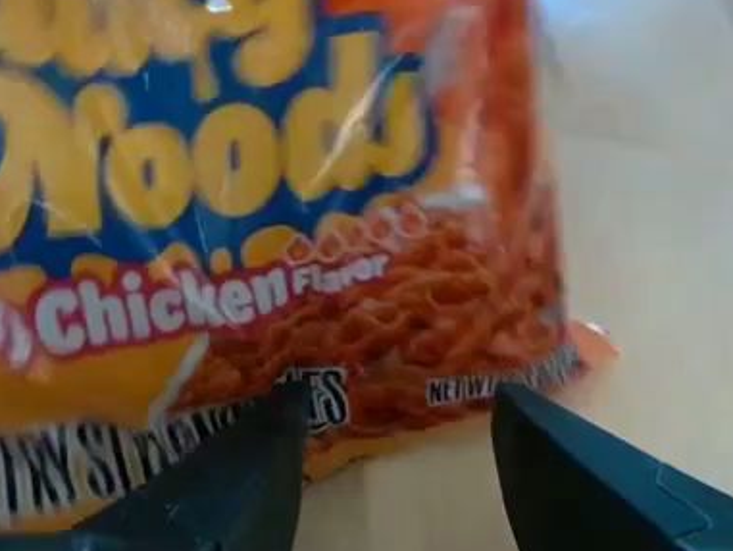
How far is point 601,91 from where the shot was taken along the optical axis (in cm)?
20.0

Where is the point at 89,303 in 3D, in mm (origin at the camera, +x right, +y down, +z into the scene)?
(-40, 4, 87)

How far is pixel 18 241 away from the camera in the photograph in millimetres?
86

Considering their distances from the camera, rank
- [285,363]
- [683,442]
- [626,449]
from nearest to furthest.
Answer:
[626,449], [285,363], [683,442]

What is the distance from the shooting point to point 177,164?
8.9 centimetres

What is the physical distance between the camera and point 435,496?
0.124 metres

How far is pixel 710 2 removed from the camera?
0.242 meters

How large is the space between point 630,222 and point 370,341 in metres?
0.102

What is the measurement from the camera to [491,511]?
0.409ft

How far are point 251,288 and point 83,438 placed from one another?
0.034 metres

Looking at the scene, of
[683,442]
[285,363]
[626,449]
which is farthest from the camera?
[683,442]

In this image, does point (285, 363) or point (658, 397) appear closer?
point (285, 363)

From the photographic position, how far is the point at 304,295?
99 mm

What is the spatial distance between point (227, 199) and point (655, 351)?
0.372 ft

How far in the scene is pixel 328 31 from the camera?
0.094m

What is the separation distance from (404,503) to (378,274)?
4.9cm

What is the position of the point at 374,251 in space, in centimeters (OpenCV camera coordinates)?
(0.1, -0.4, 10.2)

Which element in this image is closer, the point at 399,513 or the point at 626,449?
the point at 626,449

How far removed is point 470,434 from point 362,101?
73mm

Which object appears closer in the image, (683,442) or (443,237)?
(443,237)

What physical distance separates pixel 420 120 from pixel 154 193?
0.043 meters

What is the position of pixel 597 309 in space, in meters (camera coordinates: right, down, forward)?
(0.057, 0.008, 0.156)

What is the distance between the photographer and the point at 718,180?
0.625 feet
